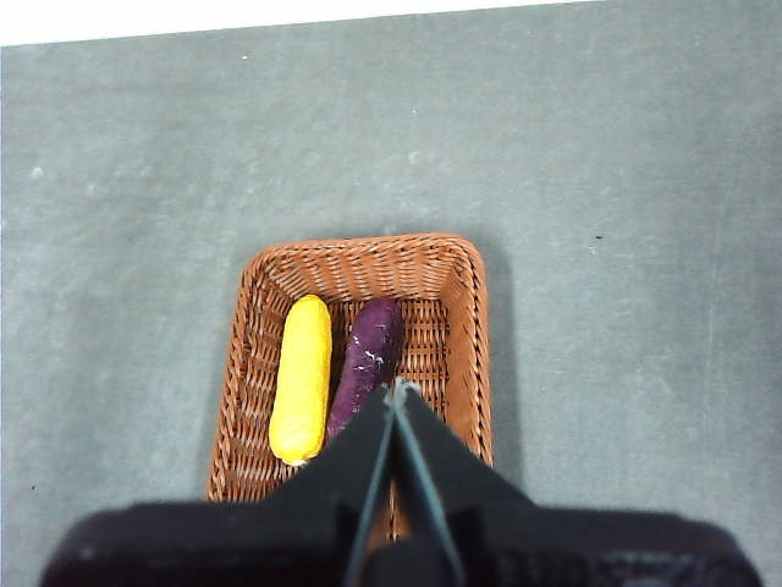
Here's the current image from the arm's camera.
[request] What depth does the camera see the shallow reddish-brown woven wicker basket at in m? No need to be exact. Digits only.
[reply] 0.44
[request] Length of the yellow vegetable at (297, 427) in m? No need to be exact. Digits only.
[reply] 0.13
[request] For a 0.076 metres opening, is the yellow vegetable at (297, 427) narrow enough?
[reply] yes
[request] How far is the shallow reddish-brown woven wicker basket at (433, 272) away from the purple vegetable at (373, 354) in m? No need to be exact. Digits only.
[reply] 0.09
